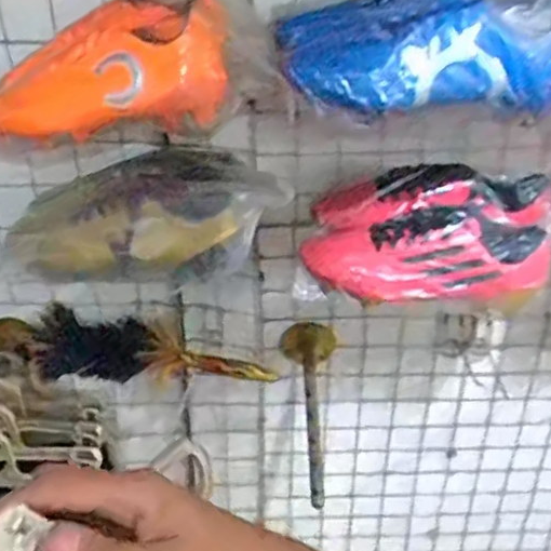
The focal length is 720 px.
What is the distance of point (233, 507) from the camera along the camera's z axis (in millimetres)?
1195

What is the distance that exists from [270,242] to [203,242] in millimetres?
221

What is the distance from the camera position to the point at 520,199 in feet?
2.486

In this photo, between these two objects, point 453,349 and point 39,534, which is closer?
point 39,534

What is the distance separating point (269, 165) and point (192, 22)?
0.870 feet

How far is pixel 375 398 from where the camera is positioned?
42.90 inches

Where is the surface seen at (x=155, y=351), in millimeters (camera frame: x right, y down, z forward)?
(-150, 95, 903)

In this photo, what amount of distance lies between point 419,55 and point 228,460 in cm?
74.1

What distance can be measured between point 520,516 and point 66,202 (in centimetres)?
93.9

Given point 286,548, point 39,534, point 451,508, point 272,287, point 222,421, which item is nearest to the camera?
point 39,534

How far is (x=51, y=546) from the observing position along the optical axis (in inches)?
12.96

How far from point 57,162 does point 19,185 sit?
0.063 m

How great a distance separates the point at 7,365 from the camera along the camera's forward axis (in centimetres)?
96.3

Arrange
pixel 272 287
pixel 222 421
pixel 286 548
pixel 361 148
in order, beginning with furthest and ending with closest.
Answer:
pixel 222 421 > pixel 272 287 > pixel 361 148 > pixel 286 548

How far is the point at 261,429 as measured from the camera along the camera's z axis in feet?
3.655

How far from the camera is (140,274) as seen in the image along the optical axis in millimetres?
720

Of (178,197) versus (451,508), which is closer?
(178,197)

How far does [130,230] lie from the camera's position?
0.715m

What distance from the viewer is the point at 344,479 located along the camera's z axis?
3.894 ft

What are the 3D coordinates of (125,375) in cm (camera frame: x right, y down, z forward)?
(-19.0, 12.7, 92.1)

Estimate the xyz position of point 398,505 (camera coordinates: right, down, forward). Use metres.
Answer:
(0.202, 0.379, 1.220)

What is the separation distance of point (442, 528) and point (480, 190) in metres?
0.731

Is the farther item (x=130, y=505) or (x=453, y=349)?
(x=453, y=349)
